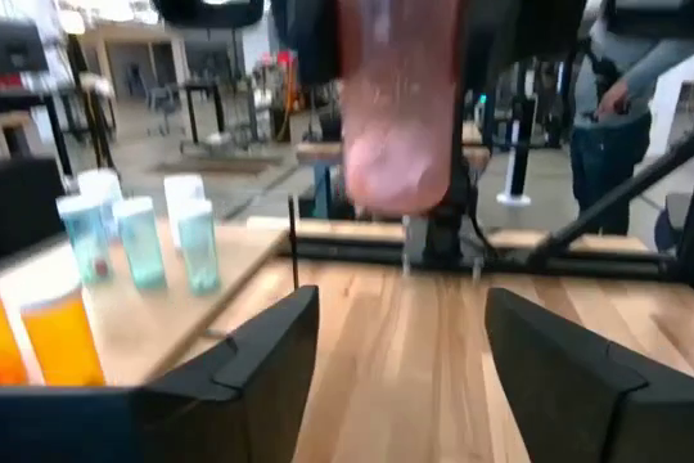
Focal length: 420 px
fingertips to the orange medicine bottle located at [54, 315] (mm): 167
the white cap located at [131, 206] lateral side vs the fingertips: left
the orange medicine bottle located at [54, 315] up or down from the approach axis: down
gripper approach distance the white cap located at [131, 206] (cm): 18.8
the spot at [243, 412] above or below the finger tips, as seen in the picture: below
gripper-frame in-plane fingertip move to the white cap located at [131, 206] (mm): 183 left; 26 down
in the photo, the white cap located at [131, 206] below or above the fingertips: above
